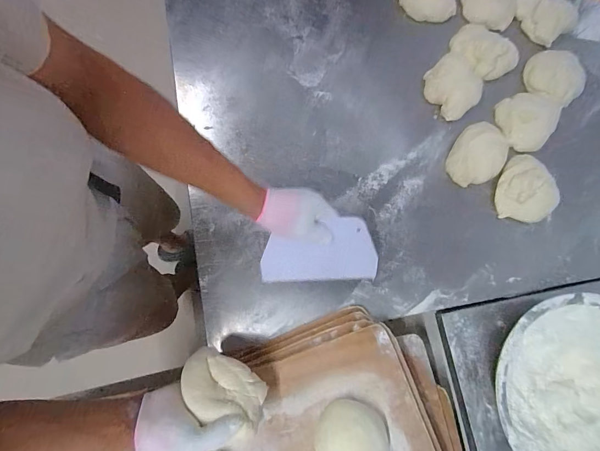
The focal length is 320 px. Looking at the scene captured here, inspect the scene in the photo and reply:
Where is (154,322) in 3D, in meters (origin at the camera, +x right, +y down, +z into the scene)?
(-0.369, 0.246, 0.825)

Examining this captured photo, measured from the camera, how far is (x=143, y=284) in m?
0.743

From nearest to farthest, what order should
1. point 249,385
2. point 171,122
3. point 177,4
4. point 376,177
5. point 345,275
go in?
point 171,122 < point 249,385 < point 345,275 < point 376,177 < point 177,4

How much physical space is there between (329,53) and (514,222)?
496mm

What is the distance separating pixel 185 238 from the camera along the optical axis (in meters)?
1.288

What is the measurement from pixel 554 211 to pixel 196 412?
0.702 metres

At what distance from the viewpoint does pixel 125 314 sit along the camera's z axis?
677 mm

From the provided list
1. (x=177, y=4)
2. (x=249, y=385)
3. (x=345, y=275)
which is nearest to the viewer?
(x=249, y=385)

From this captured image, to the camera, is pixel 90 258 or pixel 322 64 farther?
pixel 322 64

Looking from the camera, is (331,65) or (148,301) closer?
(331,65)

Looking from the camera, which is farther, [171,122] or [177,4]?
[177,4]

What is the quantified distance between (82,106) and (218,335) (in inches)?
15.29

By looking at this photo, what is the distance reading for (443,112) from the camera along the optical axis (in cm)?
63.5

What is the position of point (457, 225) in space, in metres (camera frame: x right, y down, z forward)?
(0.295, 0.001, 0.609)

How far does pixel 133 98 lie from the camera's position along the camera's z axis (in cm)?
36.6

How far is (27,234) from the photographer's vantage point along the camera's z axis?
0.305 m

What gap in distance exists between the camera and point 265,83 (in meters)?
0.670

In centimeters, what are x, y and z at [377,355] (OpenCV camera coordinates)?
(11.9, 20.1, 50.2)

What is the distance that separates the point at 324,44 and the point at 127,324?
28.67 inches

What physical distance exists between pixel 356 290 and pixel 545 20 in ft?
2.250

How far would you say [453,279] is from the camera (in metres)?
0.588

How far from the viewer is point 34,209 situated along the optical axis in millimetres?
306

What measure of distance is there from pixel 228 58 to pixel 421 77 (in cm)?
40.2
